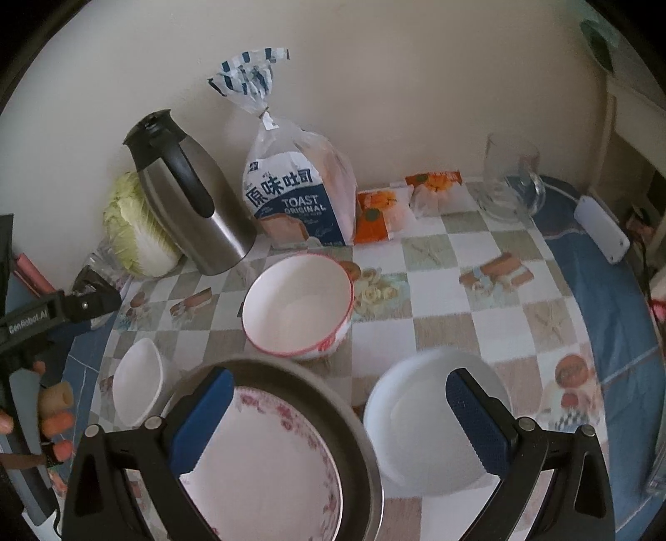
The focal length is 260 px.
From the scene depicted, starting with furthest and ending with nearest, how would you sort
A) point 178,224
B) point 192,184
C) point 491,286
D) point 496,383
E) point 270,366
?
point 178,224 → point 491,286 → point 192,184 → point 270,366 → point 496,383

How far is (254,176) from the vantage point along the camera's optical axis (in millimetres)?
268

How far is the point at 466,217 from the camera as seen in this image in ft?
1.085

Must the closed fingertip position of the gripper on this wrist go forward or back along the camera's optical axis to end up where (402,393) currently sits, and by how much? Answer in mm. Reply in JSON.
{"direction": "forward", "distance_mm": 65}

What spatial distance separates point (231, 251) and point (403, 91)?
1.200 feet

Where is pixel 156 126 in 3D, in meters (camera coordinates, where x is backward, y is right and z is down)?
(-0.210, -0.230, -0.211)

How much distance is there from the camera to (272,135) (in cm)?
26.0

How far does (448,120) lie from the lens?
0.310 metres

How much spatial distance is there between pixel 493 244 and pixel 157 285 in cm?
58.5

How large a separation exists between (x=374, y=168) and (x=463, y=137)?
0.552ft

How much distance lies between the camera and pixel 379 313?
27.8 centimetres

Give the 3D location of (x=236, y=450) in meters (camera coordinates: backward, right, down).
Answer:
(-0.195, -0.095, 0.149)

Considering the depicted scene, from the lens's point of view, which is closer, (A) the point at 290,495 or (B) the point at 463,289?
(A) the point at 290,495

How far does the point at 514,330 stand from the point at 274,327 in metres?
0.268

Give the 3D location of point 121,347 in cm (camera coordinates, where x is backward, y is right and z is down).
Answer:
(-34.9, -41.2, 10.4)

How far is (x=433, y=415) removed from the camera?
18.6cm

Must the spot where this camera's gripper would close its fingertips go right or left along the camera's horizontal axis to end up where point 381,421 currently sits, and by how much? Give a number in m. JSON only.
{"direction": "right", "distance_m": 0.033}

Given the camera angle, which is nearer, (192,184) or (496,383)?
(496,383)

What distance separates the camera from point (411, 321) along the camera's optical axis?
0.864ft

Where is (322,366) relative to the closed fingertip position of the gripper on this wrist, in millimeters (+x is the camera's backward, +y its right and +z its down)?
(-129, -17, 40)

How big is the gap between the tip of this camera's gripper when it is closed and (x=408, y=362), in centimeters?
8.1

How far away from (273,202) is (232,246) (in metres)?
0.123

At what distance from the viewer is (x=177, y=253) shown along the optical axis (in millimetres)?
409

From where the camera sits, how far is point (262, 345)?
24.0 cm

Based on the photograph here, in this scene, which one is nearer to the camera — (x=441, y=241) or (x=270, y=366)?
(x=270, y=366)

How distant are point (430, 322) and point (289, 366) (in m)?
0.151

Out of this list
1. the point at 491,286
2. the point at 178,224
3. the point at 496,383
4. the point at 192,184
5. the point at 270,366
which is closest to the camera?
the point at 496,383
